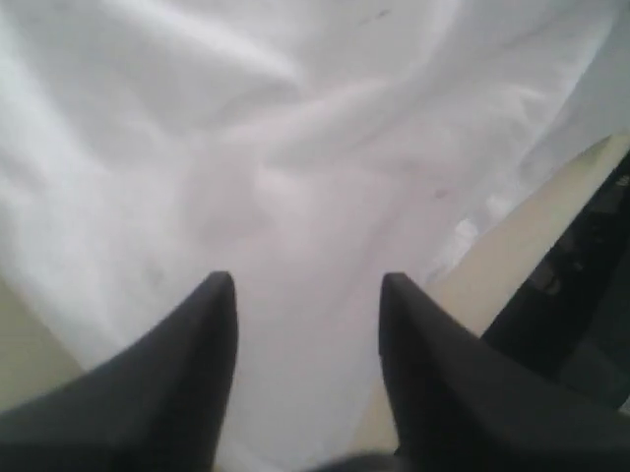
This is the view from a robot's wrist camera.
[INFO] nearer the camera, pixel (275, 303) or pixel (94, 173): Pixel (94, 173)
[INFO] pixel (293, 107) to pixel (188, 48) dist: 5.5 cm
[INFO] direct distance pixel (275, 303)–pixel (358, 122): 10.2 cm
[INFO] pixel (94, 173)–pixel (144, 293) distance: 5.6 cm
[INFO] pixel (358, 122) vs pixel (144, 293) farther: Pixel (358, 122)
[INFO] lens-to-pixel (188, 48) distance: 21.6 cm
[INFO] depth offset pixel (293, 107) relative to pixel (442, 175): -4.0 cm
